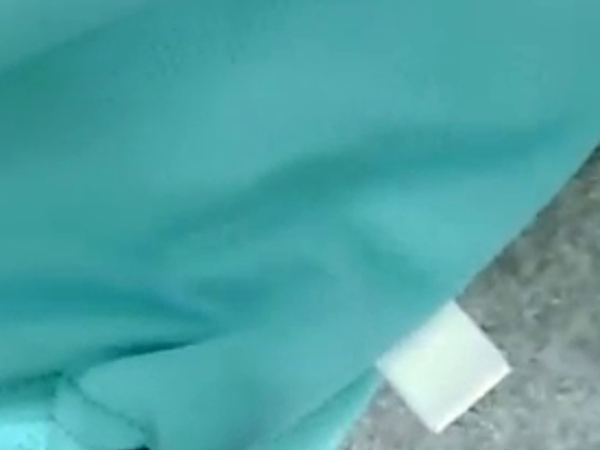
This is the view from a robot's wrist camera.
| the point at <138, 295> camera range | 5.1 inches. |
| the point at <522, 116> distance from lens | 5.2 inches. |
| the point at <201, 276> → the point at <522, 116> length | 1.8 inches. |
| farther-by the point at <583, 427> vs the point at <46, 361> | 1.1 inches. |
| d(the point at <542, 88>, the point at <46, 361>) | 2.9 inches. |
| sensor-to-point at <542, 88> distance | 5.2 inches. |
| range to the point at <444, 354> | 5.6 inches. |
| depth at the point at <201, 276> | 5.2 inches. |
